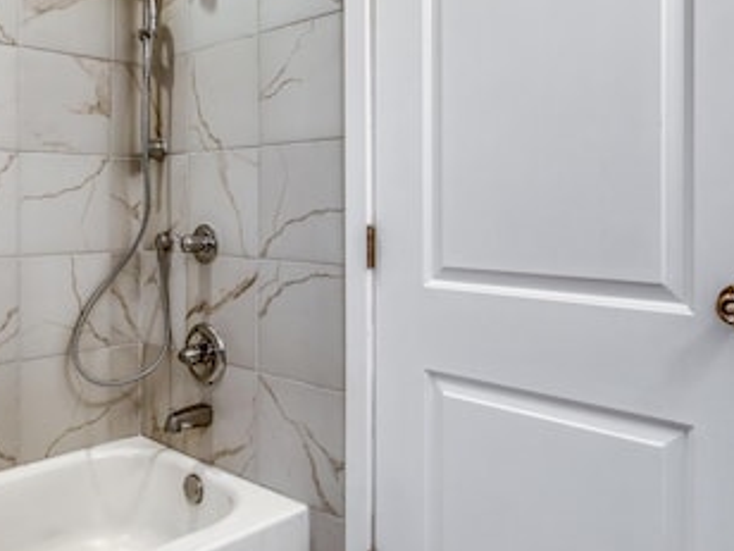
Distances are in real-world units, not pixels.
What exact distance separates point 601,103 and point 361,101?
0.48 m

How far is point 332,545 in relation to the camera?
1.63m

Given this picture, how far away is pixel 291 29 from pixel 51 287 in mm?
945

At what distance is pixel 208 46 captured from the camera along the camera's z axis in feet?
5.77

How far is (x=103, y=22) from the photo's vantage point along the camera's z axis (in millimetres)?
1825

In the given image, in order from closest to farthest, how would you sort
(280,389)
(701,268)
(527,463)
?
1. (701,268)
2. (527,463)
3. (280,389)

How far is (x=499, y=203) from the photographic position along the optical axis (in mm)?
1310

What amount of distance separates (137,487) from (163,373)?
1.04ft

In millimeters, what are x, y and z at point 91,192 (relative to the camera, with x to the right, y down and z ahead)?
(-784, -235, 1847)

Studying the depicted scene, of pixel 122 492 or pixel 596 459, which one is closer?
pixel 596 459

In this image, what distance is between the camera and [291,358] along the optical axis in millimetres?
1662

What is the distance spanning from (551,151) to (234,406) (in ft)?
3.35

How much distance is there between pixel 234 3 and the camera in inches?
66.2

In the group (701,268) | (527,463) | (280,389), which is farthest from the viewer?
(280,389)

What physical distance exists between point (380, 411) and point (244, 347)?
42cm

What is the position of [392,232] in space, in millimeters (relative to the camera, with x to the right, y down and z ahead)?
(43, -92, 1459)

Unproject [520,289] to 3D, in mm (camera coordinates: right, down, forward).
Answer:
(259, 19, 1307)

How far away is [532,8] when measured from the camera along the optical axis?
1230 millimetres

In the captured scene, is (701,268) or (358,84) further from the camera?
(358,84)

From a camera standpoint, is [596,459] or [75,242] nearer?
[596,459]

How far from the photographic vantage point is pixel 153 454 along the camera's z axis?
75.8 inches

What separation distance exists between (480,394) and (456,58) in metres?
0.63

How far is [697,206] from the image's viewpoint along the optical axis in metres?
1.11
